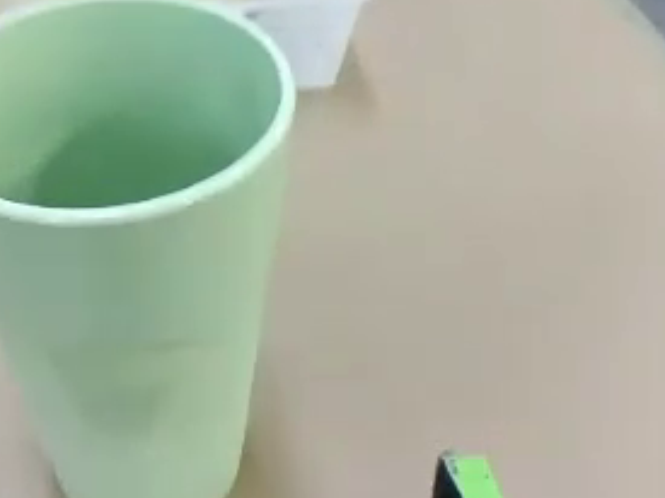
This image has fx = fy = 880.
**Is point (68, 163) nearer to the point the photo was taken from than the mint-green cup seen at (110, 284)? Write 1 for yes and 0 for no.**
0

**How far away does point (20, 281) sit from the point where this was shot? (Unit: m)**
Around 0.173 m.

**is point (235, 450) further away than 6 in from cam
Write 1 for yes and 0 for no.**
1

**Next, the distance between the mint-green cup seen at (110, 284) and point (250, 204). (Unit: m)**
roughly 0.033 m

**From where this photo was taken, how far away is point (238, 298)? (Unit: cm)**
Depth: 19.7 cm.

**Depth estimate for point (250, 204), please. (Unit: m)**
I'd estimate 0.177 m.

